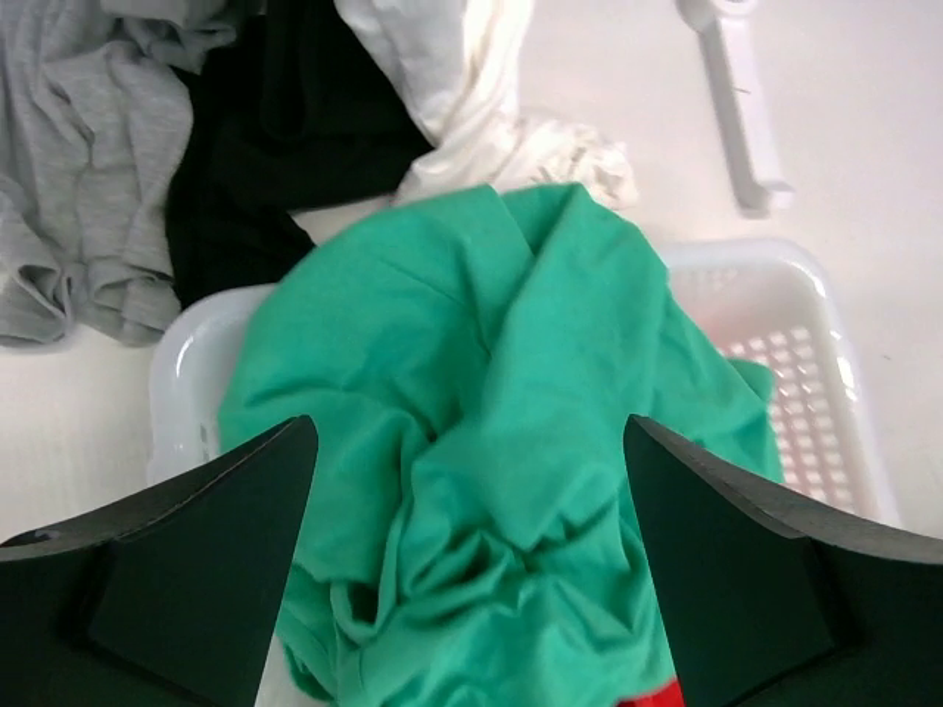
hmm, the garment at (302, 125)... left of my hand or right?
Confirmed: left.
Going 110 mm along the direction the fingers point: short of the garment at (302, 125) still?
yes
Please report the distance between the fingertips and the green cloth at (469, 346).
The green cloth at (469, 346) is 96 mm away.
